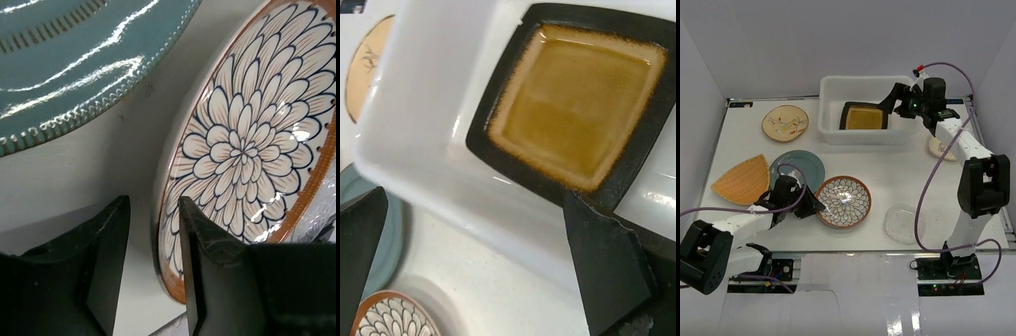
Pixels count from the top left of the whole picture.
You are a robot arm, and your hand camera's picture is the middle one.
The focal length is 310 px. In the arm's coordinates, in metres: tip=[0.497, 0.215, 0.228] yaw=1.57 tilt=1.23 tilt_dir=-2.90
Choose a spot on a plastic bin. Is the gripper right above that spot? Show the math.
Plastic bin: pixel (439, 125)
Where the gripper would land: (595, 224)
Error right in the picture ≈ -0.182 m
Error up in the picture ≈ 0.133 m
Picture right, in the arm's axes = (cos(yaw), sin(yaw)) = (cos(1.57), sin(1.57)) = (0.001, 1.000)
Picture up, in the arm's axes = (-sin(yaw), cos(yaw)) = (-1.000, 0.001)
Move = error right × picture right + error up × picture up = -0.182 × (0.001, 1.000) + 0.133 × (-1.000, 0.001) = (-0.133, -0.182) m
Goal = tip + move = (0.497, 0.215) + (-0.133, -0.182) = (0.364, 0.033) m
Length of the move = √((-0.133)² + (-0.182)²) = 0.225 m
Lined up (within 0.02 m)? 0.225 ≥ 0.02, so no
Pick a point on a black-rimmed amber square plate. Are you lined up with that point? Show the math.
Black-rimmed amber square plate: pixel (579, 105)
Where the gripper would land: (595, 224)
Error right in the picture ≈ 0.000 m
Error up in the picture ≈ 0.121 m
Picture right, in the arm's axes = (cos(yaw), sin(yaw)) = (cos(1.57), sin(1.57)) = (0.001, 1.000)
Picture up, in the arm's axes = (-sin(yaw), cos(yaw)) = (-1.000, 0.001)
Move = error right × picture right + error up × picture up = 0.000 × (0.001, 1.000) + 0.121 × (-1.000, 0.001) = (-0.121, 0.000) m
Goal = tip + move = (0.497, 0.215) + (-0.121, 0.000) = (0.376, 0.215) m
Length of the move = √((-0.121)² + 0.000²) = 0.121 m
Lined up (within 0.02 m)? 0.121 ≥ 0.02, so no
